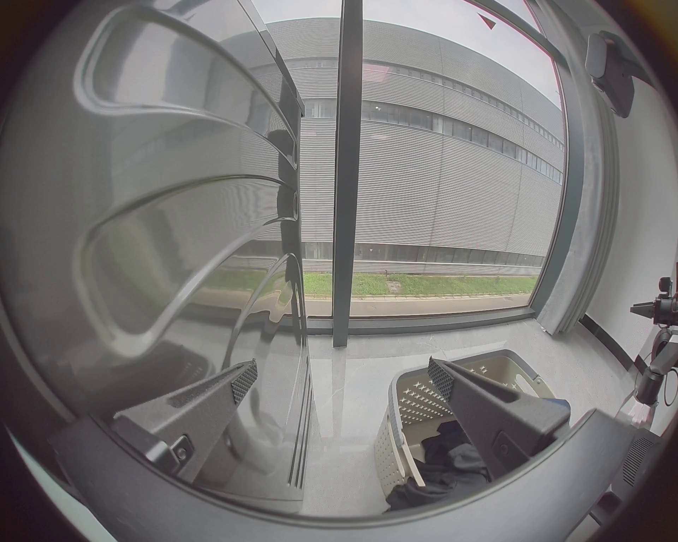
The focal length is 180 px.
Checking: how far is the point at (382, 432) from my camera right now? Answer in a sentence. The point at (382, 432) is at a depth of 32.0 cm.
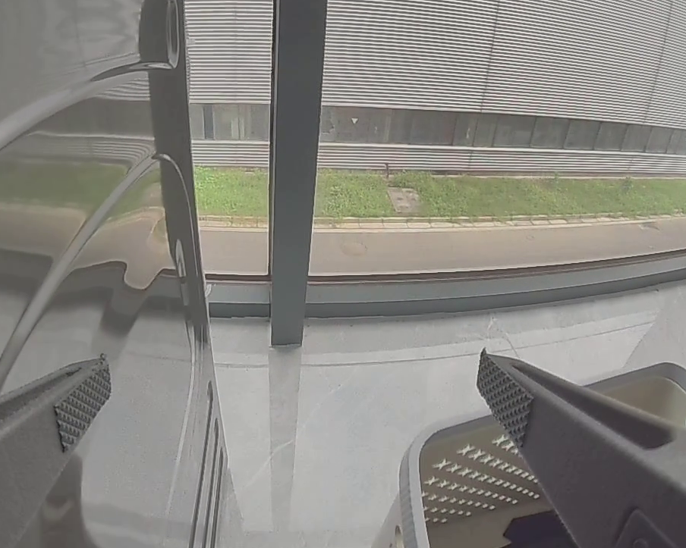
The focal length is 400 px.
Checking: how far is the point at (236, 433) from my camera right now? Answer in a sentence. The point at (236, 433) is at a depth of 67.2 cm.
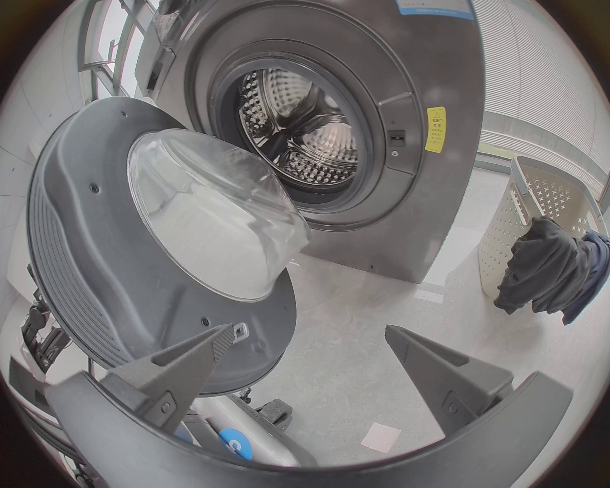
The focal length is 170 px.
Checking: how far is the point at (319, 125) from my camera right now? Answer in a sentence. The point at (319, 125) is at a depth of 48.2 cm.
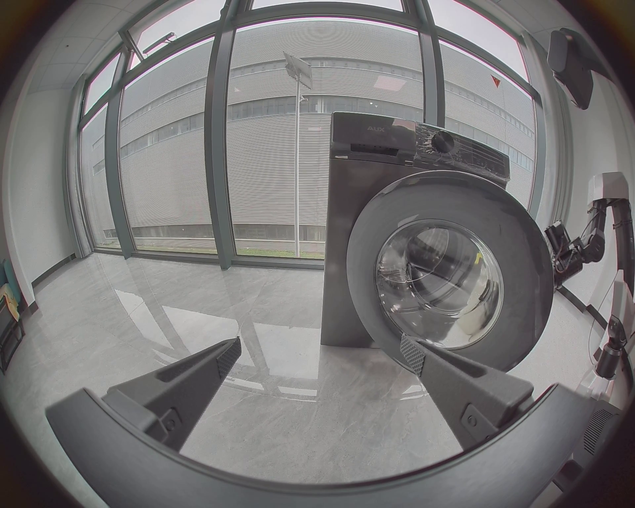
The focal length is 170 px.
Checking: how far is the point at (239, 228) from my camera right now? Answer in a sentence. The point at (239, 228) is at a depth of 129.2 cm.
